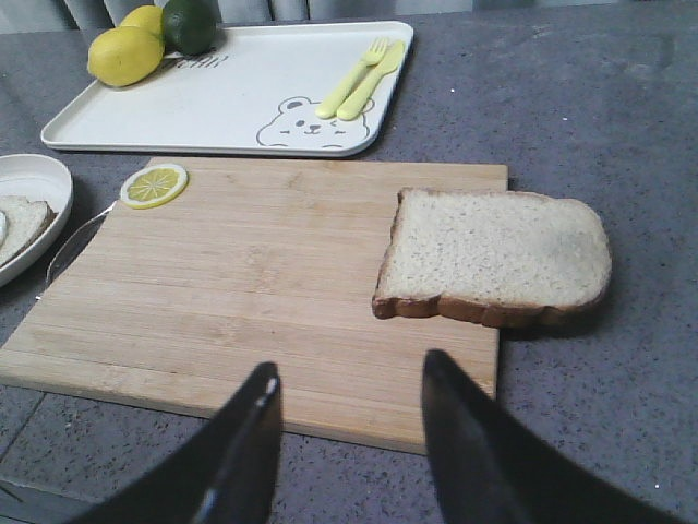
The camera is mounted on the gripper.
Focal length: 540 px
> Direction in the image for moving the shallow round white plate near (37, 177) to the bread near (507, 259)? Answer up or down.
down
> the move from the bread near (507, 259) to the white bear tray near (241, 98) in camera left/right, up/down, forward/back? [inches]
8.5 inches left, 6.8 inches up, 10.4 inches forward
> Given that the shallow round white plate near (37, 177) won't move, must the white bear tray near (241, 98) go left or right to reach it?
left
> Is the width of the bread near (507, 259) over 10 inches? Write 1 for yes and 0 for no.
0
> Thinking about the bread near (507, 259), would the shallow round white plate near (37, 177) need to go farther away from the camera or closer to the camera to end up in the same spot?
closer
